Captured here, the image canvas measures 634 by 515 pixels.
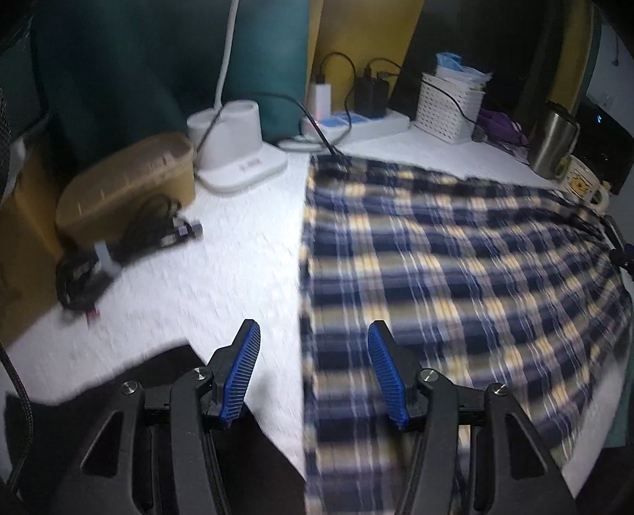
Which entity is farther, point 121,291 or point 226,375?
point 121,291

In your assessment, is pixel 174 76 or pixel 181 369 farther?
pixel 174 76

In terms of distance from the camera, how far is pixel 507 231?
0.19 meters

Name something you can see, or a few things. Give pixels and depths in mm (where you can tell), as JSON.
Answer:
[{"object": "tan box", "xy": [125, 189]}, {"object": "power strip", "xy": [357, 123], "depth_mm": 342}, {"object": "white textured table cover", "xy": [218, 279], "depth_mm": 166}]

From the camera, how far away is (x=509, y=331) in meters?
0.13

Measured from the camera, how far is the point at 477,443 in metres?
0.05

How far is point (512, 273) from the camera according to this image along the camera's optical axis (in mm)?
162

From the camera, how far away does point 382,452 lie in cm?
9.8

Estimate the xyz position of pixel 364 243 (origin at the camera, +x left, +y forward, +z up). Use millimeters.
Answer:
(-35, 185, 11)

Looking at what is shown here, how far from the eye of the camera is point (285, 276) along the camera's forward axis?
171 mm

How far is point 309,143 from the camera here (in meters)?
0.30

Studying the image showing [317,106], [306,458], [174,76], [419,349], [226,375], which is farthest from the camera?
[317,106]

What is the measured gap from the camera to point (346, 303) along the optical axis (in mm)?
156

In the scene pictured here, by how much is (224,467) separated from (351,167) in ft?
0.84

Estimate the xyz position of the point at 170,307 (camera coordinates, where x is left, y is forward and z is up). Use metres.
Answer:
(0.100, 0.147, -0.034)

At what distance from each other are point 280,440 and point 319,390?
3.6 centimetres

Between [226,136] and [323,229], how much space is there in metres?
0.17

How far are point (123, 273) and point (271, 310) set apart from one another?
13.2 cm
